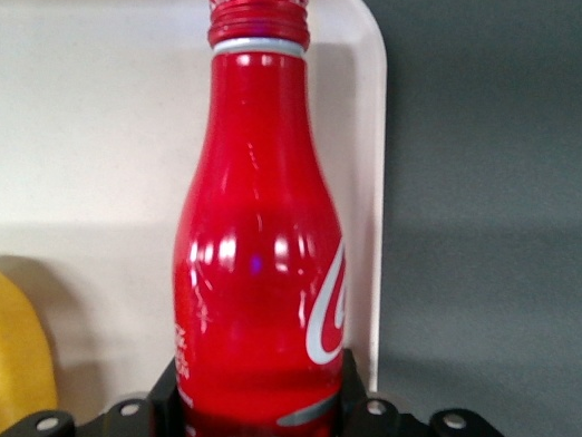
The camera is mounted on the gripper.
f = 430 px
Please compute the straight-line distance between the beige tray at column 68, row 98 and point column 571, row 312. Tell me briefly.

Just about 21.0 centimeters.

Could you estimate how far point column 298, row 434 is from the camera? Tell me briefly.

Approximately 11.1 centimeters.

At which pixel can you see the red coke bottle, and how far away, in cm?

column 261, row 244, 10.4 centimeters

